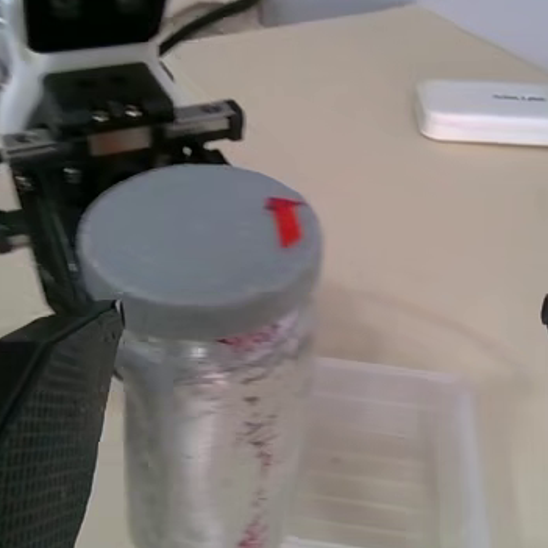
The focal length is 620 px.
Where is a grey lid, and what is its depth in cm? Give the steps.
Position in the image: (181, 242)
Opposite edges: (78, 252), (320, 252)
Size in pixels = 320 − 78 = 242 px
Real size ≈ 4.9 cm
Distance from the camera = focal length × real size / size in pixels = 620 × 4.9 / 242 = 12.6 cm
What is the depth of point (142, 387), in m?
0.127
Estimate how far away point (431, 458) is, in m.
0.308
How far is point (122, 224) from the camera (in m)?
0.128
